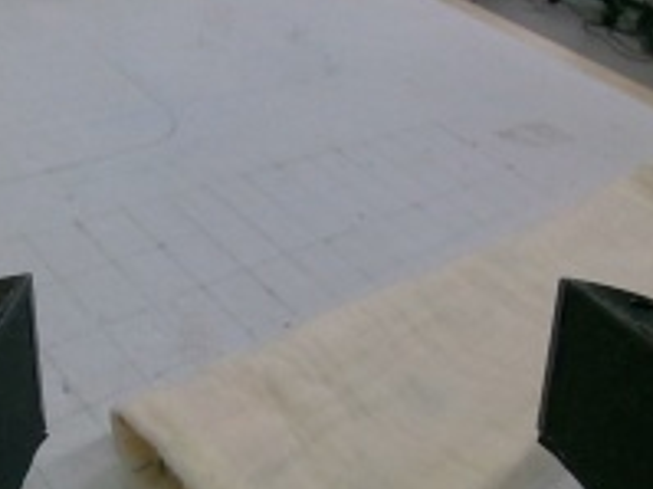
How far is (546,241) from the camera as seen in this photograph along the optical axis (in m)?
0.282

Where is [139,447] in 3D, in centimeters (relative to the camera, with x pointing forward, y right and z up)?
(16.2, -4.4, -4.8)

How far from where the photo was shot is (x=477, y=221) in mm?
319

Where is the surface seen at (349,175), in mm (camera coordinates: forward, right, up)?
(322, 9, 30)

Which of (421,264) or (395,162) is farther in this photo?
(395,162)

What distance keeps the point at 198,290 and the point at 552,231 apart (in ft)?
0.465

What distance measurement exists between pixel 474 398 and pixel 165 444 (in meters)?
0.089

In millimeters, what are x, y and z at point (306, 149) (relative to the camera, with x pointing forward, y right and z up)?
(329, -10, 43)

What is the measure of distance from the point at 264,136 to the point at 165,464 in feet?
0.634

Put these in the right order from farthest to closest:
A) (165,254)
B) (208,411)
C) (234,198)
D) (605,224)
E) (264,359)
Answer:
(605,224) > (234,198) > (165,254) > (264,359) > (208,411)

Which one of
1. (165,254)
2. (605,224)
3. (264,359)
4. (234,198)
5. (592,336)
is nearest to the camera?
(592,336)

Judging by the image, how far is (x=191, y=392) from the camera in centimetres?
16.9

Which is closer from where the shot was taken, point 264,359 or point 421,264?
point 264,359

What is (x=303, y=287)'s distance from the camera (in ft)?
0.815

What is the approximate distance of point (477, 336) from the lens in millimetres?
224

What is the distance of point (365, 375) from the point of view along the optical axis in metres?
0.196

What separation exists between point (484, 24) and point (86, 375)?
0.465 meters

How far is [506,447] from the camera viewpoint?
0.617 feet

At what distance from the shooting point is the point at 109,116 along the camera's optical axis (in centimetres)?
30.4

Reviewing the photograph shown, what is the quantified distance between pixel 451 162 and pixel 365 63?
4.27 inches

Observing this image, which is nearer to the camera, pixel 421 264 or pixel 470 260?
pixel 470 260

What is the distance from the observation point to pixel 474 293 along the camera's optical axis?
0.791 ft

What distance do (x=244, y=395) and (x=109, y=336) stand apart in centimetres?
5.3
